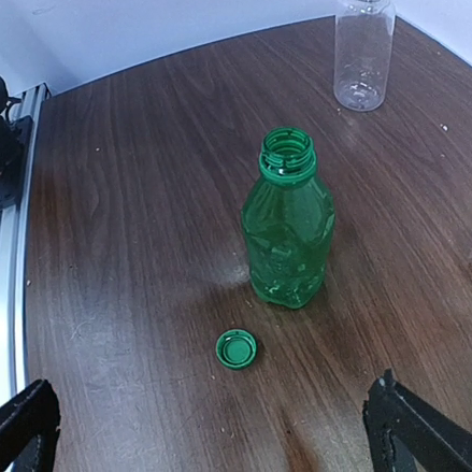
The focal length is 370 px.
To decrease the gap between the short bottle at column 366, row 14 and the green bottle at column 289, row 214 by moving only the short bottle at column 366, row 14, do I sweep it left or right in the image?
Left.
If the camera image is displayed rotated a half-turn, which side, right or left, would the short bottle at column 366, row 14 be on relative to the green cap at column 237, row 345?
Left.
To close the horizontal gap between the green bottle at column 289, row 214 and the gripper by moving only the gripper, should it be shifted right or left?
Right.
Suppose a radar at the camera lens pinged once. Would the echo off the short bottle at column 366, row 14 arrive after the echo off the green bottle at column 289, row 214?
Yes.
